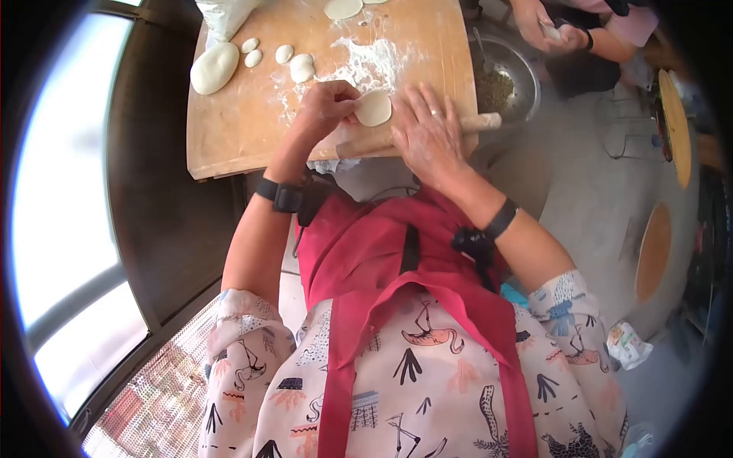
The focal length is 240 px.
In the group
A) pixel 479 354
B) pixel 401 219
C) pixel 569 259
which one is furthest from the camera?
pixel 401 219

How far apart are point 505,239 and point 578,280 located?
0.396ft

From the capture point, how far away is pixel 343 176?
2.891 feet

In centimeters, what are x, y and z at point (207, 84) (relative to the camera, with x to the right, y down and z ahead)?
(-33.5, -30.2, 31.4)

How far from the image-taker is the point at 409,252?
35.3 cm

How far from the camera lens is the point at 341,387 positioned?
15.3cm

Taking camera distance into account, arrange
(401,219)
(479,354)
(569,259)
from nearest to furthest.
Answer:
(479,354), (569,259), (401,219)

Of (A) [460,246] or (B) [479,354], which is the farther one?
(A) [460,246]

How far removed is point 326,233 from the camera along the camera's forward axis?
45.7 cm

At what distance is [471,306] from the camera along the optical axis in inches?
8.21

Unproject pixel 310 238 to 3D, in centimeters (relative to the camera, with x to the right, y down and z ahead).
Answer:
(-11.9, 1.1, 44.6)

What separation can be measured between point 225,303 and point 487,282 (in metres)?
0.385

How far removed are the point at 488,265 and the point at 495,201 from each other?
11.5 cm

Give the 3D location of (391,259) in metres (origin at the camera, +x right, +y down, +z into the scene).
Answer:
(0.028, 0.038, 0.343)

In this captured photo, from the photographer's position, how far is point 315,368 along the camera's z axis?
180 millimetres

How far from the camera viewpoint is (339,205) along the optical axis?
19.69 inches

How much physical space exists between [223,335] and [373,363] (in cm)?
15.5

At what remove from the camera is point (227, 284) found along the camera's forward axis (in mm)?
250

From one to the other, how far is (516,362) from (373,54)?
468mm

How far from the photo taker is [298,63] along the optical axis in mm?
320

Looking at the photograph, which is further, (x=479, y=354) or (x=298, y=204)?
(x=298, y=204)

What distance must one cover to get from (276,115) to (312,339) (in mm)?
371

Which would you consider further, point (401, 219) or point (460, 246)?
point (401, 219)
